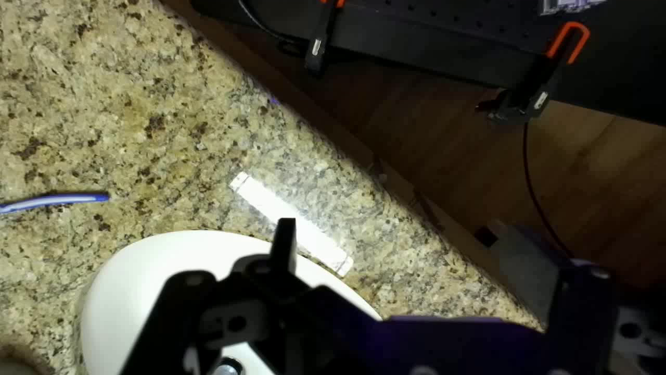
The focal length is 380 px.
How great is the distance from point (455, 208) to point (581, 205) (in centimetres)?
42.4

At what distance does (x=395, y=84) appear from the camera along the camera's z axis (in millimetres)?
1185

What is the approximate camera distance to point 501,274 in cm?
41.0

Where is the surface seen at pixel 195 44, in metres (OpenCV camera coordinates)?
(-0.123, -0.131, 0.343)

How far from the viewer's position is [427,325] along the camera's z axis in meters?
0.095

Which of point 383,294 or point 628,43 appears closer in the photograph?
point 383,294

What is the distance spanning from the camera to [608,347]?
0.263 ft

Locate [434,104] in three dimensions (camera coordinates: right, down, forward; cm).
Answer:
(31.6, -26.5, 119.1)

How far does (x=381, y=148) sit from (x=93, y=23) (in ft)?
3.166

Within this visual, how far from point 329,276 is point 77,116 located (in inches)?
11.36

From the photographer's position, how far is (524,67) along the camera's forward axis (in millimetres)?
433

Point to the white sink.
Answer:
(156, 280)

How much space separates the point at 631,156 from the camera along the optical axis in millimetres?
1219

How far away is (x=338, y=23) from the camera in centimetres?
43.5

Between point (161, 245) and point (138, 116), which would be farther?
point (161, 245)

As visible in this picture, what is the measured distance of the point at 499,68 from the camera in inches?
17.17

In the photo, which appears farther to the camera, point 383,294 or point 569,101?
point 569,101

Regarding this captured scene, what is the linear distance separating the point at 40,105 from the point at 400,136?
994mm
